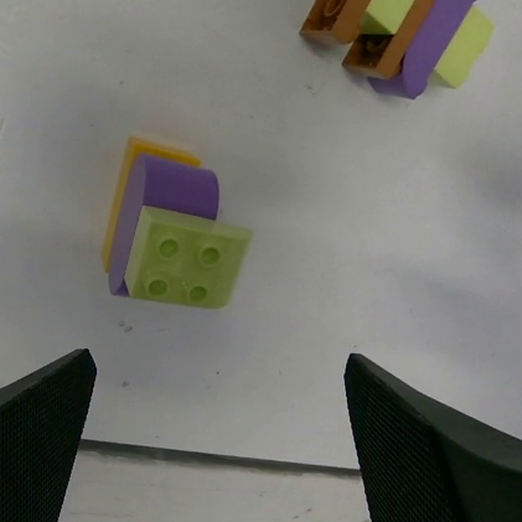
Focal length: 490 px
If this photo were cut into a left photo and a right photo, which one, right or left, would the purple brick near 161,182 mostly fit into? left
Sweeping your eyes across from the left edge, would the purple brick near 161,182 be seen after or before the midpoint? before
